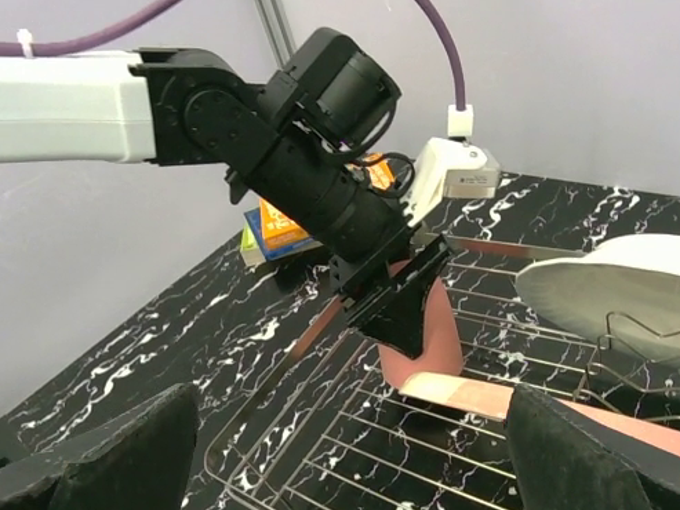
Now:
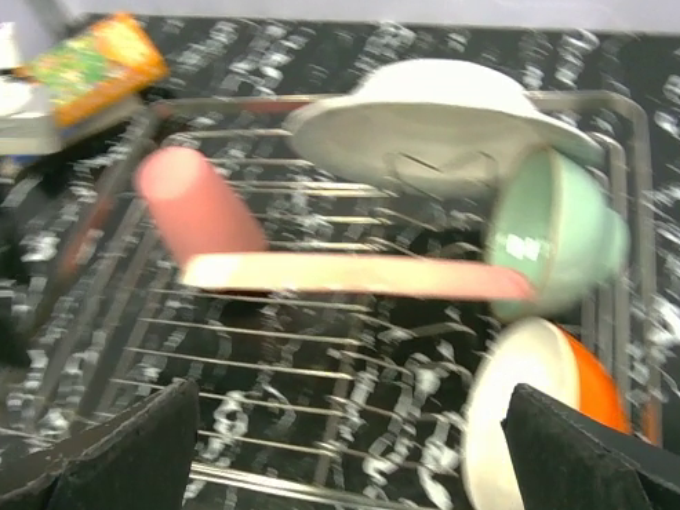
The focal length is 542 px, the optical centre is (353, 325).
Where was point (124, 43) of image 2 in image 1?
[375, 176]
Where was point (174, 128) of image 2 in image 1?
hidden
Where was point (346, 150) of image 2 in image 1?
[566, 300]
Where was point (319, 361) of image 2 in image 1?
[495, 494]
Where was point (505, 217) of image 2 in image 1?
out of view
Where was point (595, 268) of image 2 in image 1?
out of view
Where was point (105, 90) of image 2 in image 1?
hidden
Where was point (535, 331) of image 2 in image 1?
out of view
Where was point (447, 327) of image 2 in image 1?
hidden
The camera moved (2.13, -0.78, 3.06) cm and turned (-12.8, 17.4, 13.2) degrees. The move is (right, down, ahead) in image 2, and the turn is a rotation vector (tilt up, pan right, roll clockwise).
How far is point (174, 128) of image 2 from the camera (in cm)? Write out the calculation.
In image 1: hidden, so can't triangulate
Depth by eye ≈ 64.1 cm
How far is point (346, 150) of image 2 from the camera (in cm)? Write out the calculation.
In image 1: (566, 300)
Lens distortion: small
With the camera's turn undone = (566, 300) rotated by (12.8, -17.4, -13.2) degrees = (373, 152)
Disparity in x = 373 - 346 = 27 px
Pixels from centre = 373 - 353 = 20 px
Depth = (focal length * move right - pixels from centre * move ahead) / disparity = (542 * 2.13 - 20 * 3.06) / 27 = (1154.46 - 61.2) / 27 = 1093.26 / 27 = 40.5 cm
